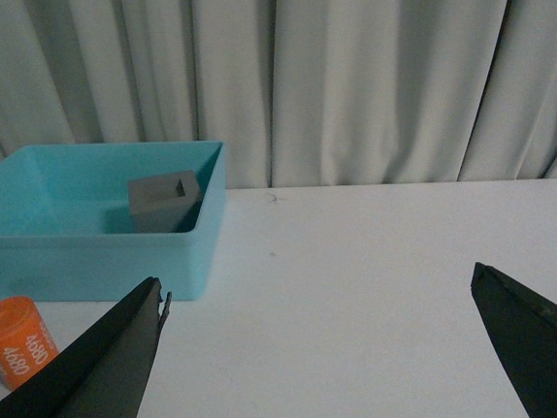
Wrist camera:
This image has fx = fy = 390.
The left-right offset of the cylinder with respect to the end effector is 8.7 in left.
Moving straight along its axis, the tool tip reaches the level of the cylinder after 5.5 in.
